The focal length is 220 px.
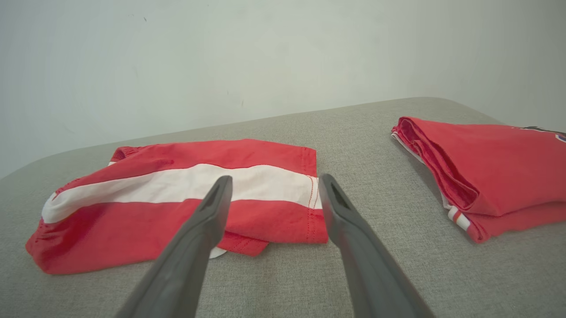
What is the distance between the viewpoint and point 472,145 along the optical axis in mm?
212

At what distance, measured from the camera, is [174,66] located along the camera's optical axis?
1.855 ft

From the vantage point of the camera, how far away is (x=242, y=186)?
0.207 metres

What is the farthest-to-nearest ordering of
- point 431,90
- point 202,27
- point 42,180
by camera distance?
point 431,90, point 202,27, point 42,180

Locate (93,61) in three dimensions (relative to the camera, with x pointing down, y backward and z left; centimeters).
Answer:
(-30.6, -55.8, 51.5)

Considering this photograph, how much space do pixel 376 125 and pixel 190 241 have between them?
0.342 metres

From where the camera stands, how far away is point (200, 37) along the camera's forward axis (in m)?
0.532

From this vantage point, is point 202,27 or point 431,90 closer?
point 202,27

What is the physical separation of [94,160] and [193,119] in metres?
0.297

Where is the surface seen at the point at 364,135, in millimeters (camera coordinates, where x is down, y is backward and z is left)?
(-59, -319, -120)

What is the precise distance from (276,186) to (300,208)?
3.2cm

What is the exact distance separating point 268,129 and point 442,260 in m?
0.315

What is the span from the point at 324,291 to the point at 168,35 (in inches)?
25.77

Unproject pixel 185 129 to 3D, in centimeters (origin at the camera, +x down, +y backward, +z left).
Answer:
(-14.0, -65.5, 30.0)

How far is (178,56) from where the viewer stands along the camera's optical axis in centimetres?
55.3

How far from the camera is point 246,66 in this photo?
566mm

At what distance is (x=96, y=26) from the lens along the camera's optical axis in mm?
516

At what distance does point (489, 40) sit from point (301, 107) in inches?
19.89

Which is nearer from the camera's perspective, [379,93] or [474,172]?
[474,172]

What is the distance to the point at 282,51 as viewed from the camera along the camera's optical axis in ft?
1.797

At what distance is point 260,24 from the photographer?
1.693 feet

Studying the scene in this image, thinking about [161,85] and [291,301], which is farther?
[161,85]

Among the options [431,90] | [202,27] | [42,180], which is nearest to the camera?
[42,180]
